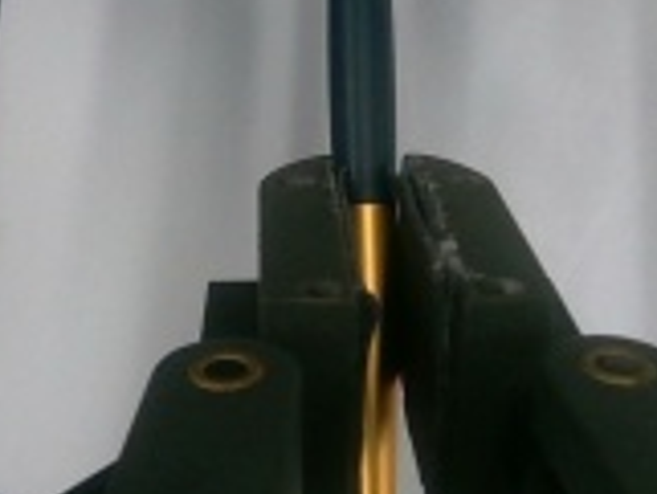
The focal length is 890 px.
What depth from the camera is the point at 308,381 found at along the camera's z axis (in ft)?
0.265

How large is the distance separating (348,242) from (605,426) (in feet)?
0.114

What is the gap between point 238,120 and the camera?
0.198 m

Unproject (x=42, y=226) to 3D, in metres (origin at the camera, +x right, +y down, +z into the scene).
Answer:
(-0.065, -0.005, 0.201)

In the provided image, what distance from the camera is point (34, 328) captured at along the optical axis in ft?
0.634

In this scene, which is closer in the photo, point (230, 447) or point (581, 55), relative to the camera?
point (230, 447)

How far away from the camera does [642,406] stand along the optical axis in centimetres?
7.0

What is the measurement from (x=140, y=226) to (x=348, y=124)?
9.4cm

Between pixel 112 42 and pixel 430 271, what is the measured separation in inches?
5.81

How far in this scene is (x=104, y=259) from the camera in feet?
0.639

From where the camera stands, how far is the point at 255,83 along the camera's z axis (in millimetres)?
200

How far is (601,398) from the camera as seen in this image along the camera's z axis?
71 millimetres

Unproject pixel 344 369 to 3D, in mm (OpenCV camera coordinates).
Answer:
(1, 11, 81)

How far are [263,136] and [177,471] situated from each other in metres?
0.139

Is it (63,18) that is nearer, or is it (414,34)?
(414,34)

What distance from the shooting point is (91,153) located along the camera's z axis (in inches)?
8.02

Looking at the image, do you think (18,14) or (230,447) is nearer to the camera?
(230,447)

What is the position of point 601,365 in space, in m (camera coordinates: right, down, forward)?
(0.023, 0.010, 0.076)

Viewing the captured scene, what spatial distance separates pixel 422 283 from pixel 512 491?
0.022m

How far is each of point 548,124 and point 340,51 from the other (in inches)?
3.16

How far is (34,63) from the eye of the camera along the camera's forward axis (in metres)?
0.215

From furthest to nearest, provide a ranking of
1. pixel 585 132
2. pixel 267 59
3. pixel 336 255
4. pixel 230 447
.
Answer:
pixel 267 59 > pixel 585 132 > pixel 336 255 > pixel 230 447

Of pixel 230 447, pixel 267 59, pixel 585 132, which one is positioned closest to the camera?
pixel 230 447
